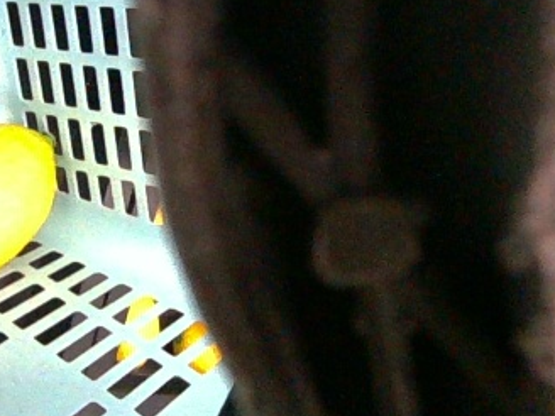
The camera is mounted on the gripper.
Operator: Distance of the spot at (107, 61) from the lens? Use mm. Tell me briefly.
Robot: Roughly 276 mm.
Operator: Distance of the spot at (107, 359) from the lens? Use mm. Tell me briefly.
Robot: Roughly 259 mm.
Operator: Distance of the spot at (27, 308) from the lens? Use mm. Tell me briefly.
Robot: Roughly 280 mm.
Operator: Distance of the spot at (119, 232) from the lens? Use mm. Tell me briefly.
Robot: Roughly 314 mm.
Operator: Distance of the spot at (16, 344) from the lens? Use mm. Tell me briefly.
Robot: Roughly 263 mm.
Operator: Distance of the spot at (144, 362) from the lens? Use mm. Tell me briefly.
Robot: Roughly 257 mm.
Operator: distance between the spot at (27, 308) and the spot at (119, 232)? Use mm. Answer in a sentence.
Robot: They're about 55 mm apart.
